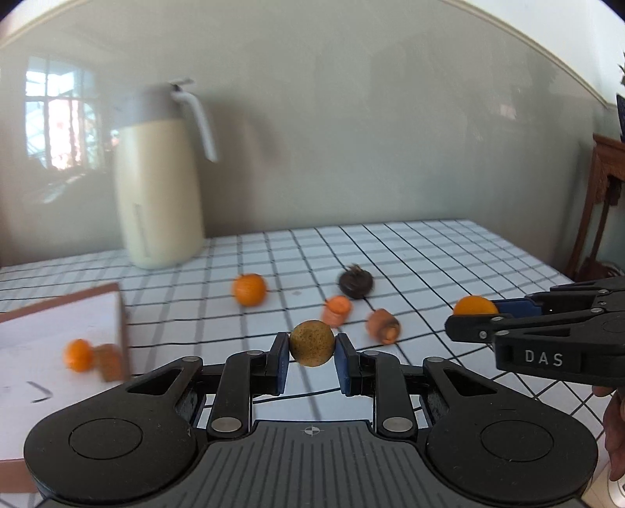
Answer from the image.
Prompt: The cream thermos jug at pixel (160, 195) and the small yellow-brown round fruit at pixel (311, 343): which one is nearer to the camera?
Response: the small yellow-brown round fruit

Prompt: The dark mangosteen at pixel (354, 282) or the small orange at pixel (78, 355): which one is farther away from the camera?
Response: the dark mangosteen

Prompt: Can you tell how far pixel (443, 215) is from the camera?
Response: 64.3 cm

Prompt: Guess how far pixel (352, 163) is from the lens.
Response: 54.3 cm

